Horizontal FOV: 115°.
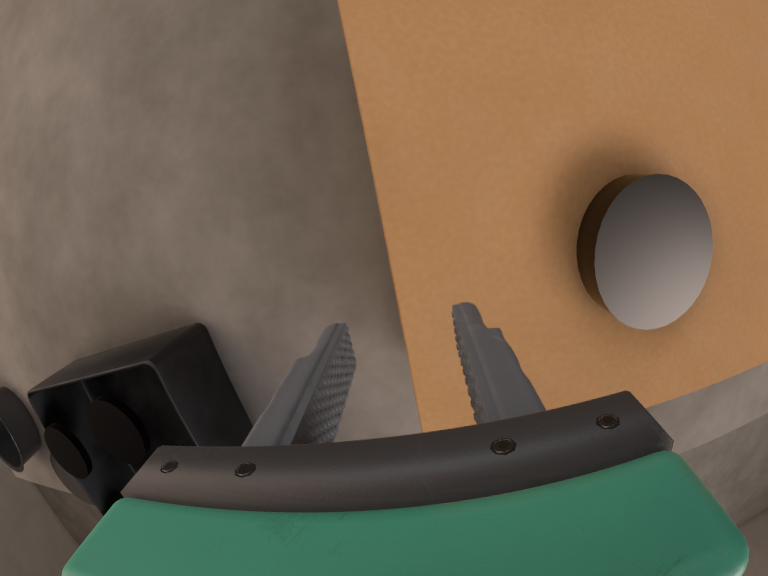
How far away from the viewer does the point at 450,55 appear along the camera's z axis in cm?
20.7

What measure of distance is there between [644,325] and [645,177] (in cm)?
9.8

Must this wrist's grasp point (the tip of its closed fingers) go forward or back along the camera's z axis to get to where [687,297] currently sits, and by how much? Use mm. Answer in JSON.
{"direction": "forward", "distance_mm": 25}

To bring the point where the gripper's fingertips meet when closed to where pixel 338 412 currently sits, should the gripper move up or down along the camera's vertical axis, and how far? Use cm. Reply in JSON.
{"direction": "down", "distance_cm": 2.5}

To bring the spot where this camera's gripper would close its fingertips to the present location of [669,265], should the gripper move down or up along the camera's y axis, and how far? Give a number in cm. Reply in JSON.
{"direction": "up", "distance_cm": 3.8}

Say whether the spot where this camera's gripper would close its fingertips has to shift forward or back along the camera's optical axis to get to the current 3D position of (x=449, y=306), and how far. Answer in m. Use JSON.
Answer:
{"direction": "forward", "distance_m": 0.067}

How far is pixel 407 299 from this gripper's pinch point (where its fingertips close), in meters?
0.069

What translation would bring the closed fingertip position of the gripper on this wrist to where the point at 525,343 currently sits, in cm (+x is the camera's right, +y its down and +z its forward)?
(9.0, 1.5, 7.1)

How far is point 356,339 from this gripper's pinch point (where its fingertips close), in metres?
0.300

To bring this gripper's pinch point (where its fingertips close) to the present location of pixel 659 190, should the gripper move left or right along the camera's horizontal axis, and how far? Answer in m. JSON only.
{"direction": "right", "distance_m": 0.164}

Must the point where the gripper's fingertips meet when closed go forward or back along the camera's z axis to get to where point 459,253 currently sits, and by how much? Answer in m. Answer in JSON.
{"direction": "forward", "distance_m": 0.057}

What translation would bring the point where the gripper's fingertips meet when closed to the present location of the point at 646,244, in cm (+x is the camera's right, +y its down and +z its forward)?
(15.7, -5.1, 1.9)

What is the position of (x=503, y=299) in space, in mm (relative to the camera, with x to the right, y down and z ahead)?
(80, 8, 247)

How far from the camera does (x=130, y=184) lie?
441mm

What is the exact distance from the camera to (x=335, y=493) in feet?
0.194

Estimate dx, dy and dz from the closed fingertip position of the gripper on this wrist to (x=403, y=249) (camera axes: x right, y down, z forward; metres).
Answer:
(0.003, -0.048, 0.059)

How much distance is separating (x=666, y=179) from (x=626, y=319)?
0.095 metres

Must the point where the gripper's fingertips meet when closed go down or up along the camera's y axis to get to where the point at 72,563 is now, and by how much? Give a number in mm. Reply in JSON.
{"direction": "down", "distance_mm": 26}

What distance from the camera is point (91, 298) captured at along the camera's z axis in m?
0.493

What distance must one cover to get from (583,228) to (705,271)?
102 millimetres
